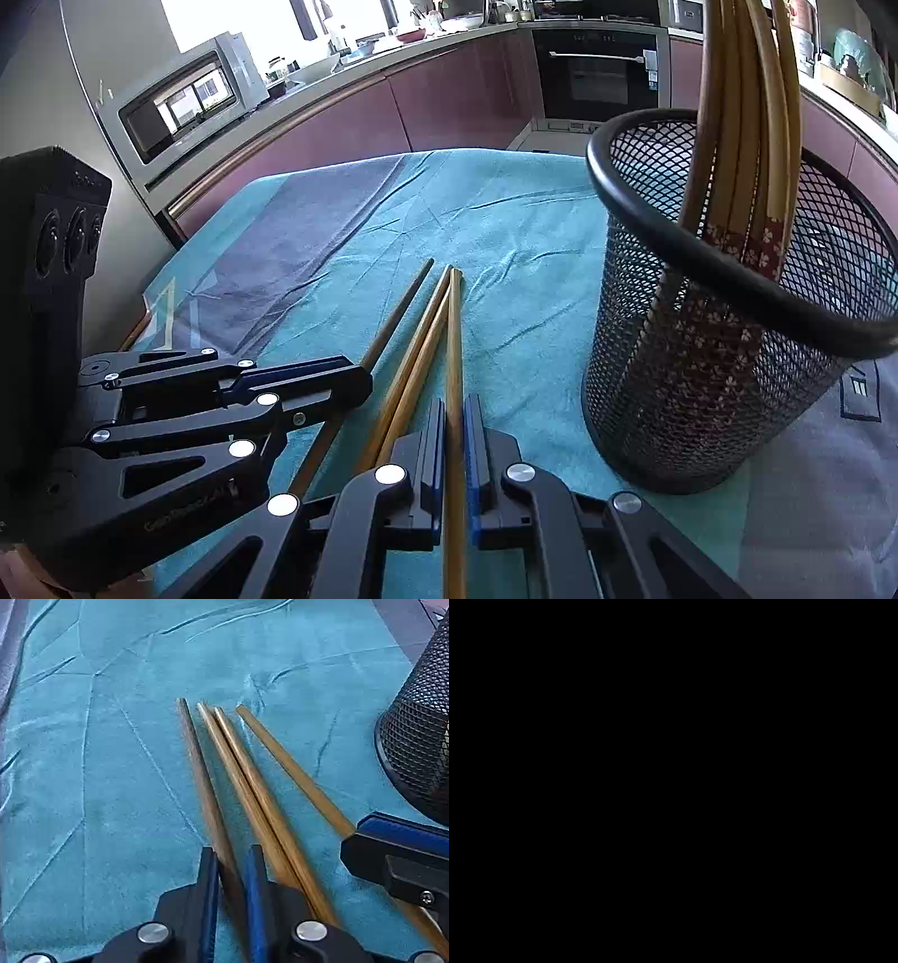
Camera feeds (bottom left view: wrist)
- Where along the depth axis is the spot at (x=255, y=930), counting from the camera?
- 9.1cm
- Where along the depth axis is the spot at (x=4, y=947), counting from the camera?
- 10.8cm
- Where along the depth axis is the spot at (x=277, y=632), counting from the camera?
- 23.0cm
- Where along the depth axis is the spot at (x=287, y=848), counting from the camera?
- 14.8cm
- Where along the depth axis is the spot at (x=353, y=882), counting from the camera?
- 14.8cm
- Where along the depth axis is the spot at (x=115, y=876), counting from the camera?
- 13.2cm
